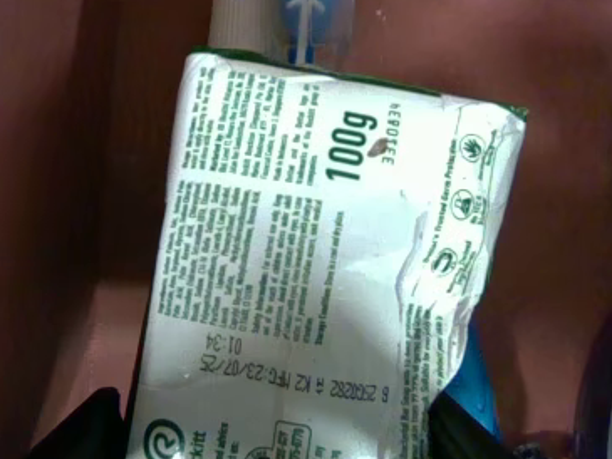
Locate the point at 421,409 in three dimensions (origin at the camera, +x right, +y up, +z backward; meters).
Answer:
(0.018, -0.028, -0.085)

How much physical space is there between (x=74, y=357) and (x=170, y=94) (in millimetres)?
74

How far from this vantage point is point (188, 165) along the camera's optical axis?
0.081 m

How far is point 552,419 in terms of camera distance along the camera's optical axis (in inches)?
6.50

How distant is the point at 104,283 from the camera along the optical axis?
0.471 ft

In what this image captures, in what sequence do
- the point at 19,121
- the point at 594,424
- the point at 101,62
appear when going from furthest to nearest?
the point at 594,424 > the point at 101,62 > the point at 19,121

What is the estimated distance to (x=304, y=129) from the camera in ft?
0.270

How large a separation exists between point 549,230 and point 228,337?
0.392 feet

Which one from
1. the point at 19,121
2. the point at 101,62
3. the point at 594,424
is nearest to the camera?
the point at 19,121

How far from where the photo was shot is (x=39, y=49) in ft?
0.280

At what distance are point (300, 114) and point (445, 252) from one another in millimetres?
30

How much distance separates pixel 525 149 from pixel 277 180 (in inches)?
4.28

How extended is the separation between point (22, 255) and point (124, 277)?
2.31 inches

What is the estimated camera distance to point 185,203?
81 mm

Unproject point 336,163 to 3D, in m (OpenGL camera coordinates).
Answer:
(0.004, 0.010, -0.083)

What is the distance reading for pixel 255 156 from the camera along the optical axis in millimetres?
82

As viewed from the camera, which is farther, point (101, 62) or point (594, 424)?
point (594, 424)

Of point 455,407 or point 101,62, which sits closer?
point 455,407

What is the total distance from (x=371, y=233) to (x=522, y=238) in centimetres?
9.7

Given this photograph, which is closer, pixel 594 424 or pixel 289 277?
pixel 289 277

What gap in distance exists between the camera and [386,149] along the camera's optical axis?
0.273ft

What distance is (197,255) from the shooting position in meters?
0.081

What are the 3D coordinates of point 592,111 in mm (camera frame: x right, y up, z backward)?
(86, 36, -168)
